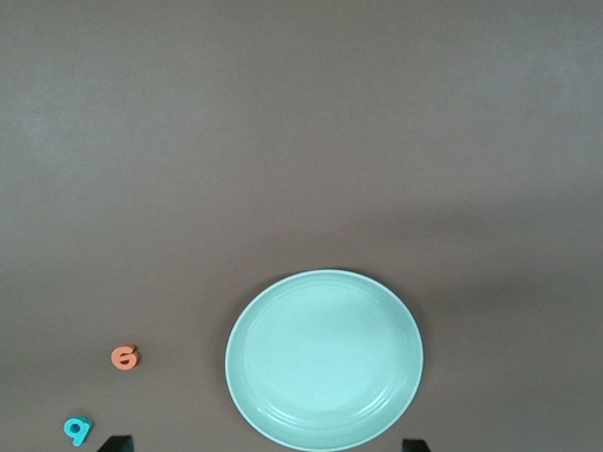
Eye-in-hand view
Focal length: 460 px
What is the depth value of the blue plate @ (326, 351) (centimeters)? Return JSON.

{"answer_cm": 47.2}

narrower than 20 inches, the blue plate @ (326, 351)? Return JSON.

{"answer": true}

